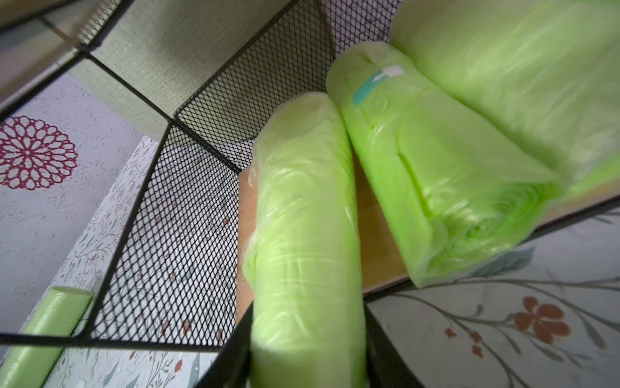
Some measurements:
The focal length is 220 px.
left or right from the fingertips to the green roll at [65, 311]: left
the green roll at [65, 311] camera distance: 30.8 cm
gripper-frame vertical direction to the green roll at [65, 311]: down
